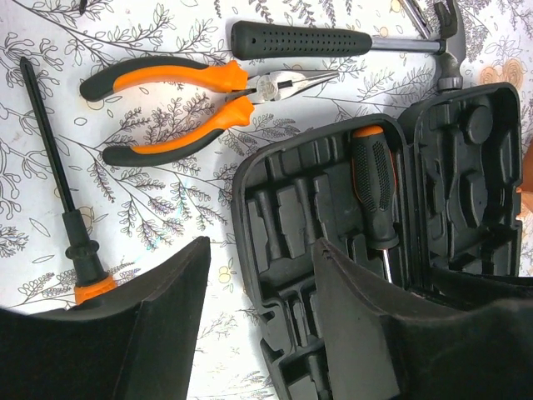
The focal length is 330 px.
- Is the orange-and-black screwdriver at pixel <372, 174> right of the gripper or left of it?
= right
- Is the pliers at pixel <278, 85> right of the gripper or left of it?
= right
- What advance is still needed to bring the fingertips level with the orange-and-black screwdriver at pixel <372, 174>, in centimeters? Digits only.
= 9.0
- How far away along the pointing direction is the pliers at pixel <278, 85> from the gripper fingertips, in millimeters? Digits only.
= 113
